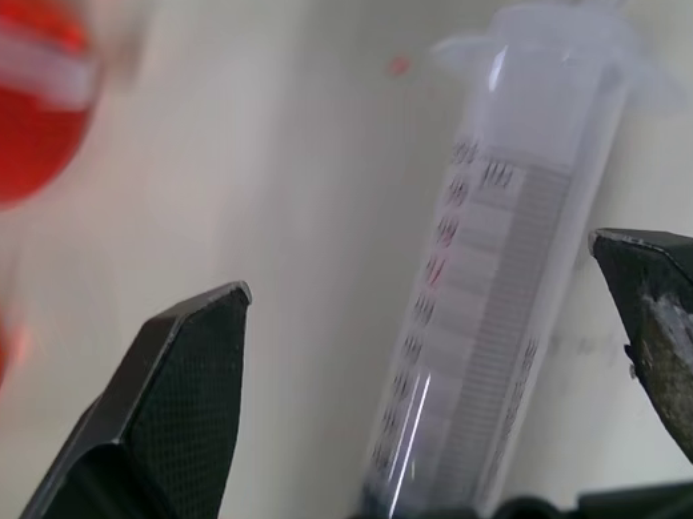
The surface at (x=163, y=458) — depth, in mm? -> About 67 mm.
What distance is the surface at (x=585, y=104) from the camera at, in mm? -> 104 mm from the camera.
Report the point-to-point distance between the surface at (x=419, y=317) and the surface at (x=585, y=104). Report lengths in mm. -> ~55 mm
